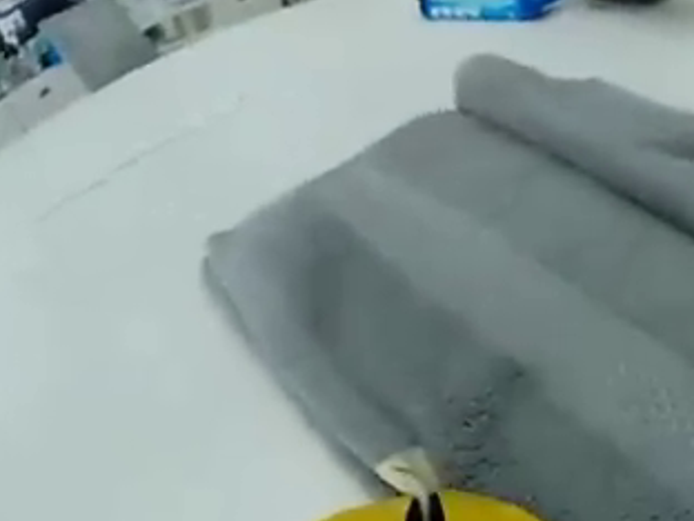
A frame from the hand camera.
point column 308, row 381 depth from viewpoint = 15.6 centimeters
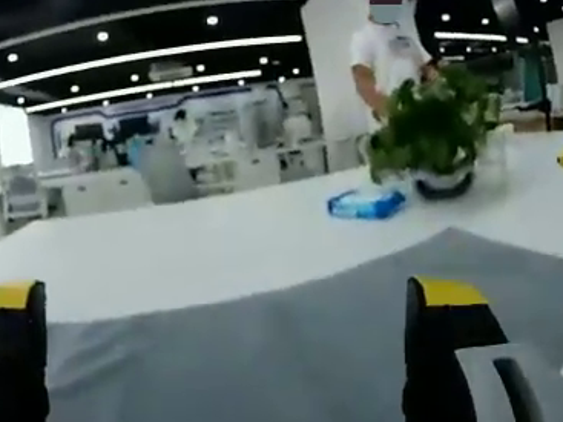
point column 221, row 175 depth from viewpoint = 306.2 centimeters
